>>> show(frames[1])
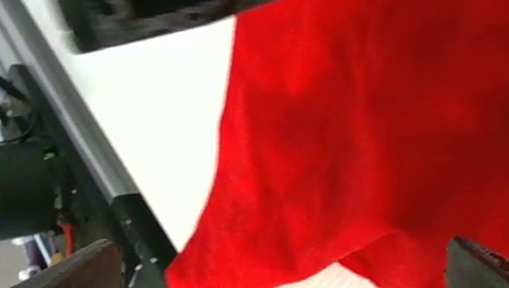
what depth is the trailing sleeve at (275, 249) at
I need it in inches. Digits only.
8.9
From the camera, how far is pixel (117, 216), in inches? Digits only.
13.4
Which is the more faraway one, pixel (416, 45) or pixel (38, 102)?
pixel (38, 102)
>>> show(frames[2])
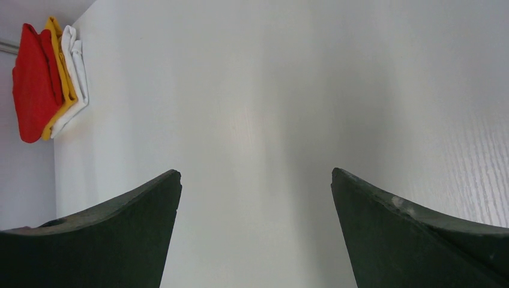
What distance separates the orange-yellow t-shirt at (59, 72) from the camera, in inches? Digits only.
23.8
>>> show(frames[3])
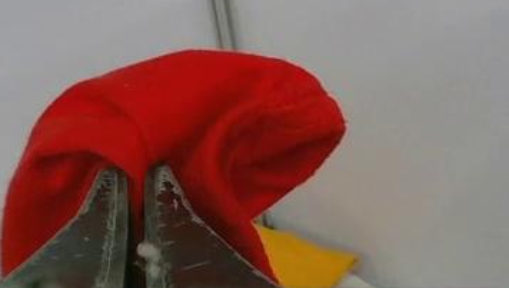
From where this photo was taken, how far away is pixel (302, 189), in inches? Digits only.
41.1
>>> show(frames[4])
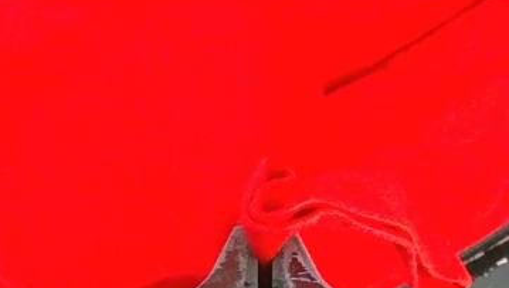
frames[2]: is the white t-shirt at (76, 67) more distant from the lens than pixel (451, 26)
Yes
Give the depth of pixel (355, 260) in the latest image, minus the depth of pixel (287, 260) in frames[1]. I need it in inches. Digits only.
4.0
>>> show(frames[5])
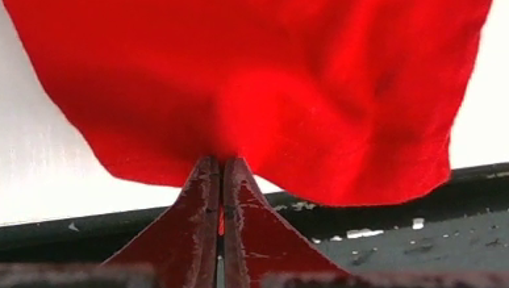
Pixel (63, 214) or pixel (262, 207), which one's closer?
pixel (262, 207)
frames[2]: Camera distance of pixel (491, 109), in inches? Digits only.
8.3
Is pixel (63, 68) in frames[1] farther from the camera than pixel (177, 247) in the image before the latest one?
Yes
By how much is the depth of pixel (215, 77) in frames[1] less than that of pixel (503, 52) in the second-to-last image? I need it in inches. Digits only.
3.3
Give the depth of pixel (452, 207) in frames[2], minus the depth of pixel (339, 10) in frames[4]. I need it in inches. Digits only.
-4.2
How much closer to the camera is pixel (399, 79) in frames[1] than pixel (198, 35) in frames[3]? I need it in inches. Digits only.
31.4
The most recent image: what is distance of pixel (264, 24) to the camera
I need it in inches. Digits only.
6.8
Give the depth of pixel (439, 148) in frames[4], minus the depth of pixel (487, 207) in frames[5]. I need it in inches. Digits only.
3.6
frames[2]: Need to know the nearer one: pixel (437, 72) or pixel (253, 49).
pixel (437, 72)
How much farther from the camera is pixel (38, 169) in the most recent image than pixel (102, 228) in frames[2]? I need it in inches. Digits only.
3.9
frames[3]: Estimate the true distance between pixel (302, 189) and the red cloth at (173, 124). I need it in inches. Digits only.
36.0
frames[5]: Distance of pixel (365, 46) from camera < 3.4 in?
No
